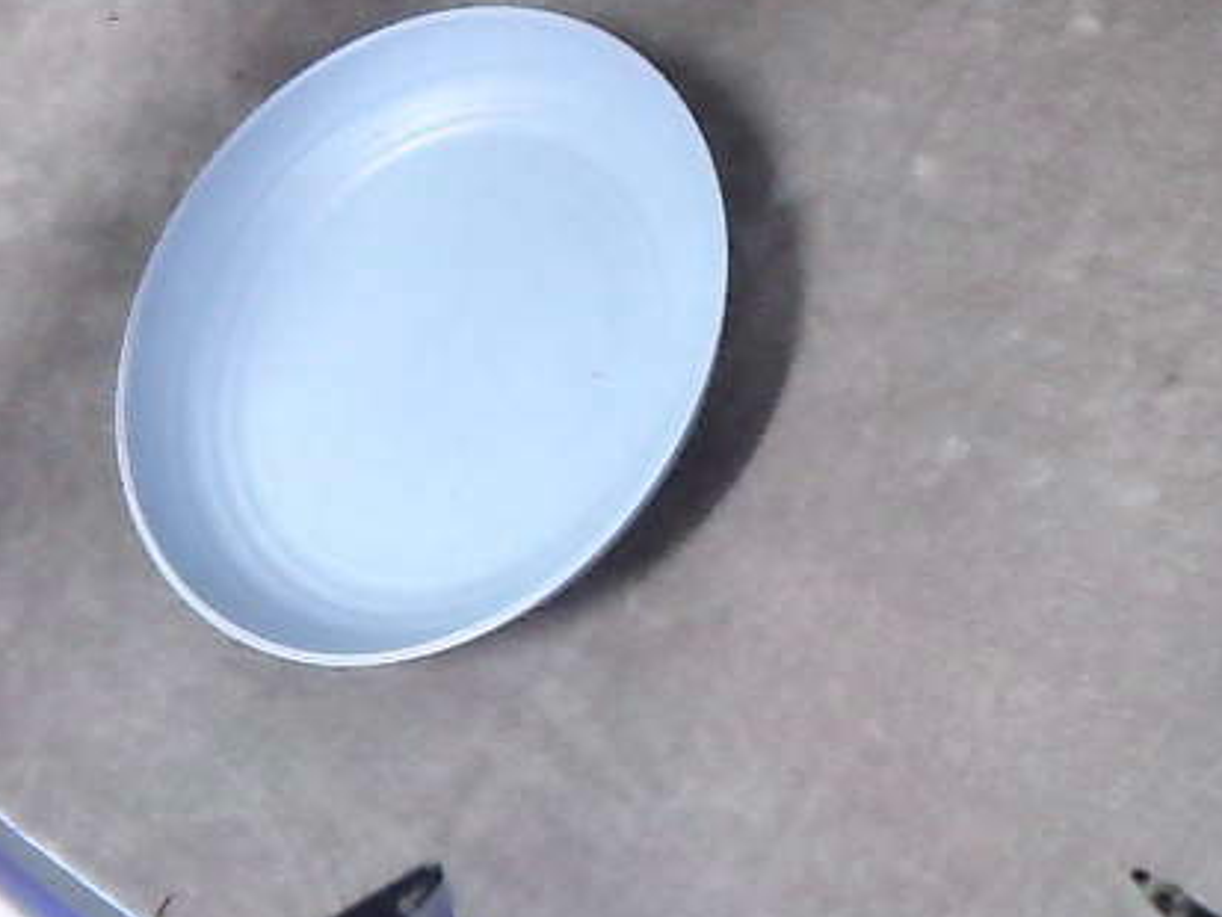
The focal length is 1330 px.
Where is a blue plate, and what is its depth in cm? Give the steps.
Pixel: (427, 323)
Edges: (188, 602), (659, 71)
Size in the image = √((659 - 188)² + (602 - 71)²) = 710 px
Real size ≈ 19.8 cm
Distance = focal length × real size / size in the image = 1330 × 19.8 / 710 = 37.1 cm
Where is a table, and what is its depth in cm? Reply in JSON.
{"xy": [1137, 590], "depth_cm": 31.7}
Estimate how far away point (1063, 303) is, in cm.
34.0
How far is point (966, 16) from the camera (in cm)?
36.9
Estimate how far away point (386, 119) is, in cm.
41.6
